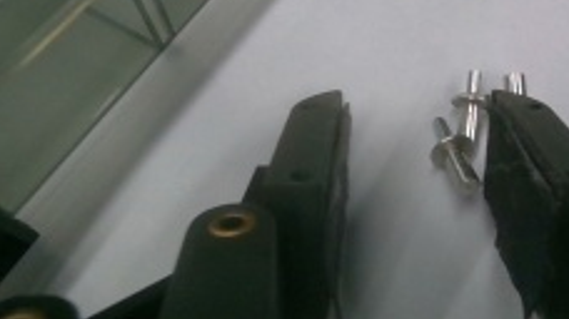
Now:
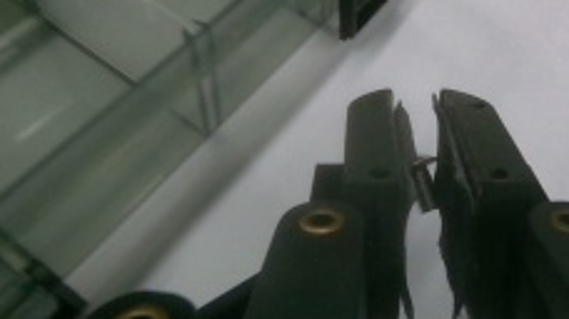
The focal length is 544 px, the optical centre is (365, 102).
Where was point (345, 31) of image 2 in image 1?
out of view
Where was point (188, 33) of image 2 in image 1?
out of view
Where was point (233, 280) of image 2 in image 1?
[201, 198]
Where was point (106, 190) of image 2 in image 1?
[33, 108]
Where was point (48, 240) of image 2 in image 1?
out of view
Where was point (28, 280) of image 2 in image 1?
out of view
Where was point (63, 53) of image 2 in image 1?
out of view
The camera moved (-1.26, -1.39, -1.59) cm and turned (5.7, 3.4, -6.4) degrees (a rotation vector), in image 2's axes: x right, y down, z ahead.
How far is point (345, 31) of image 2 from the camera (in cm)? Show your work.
Match in image 1: out of view, so can't triangulate
Depth by eye ≈ 15.6 cm
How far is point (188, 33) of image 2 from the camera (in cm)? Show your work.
Match in image 1: out of view, so can't triangulate
Depth by eye ≈ 10.4 cm
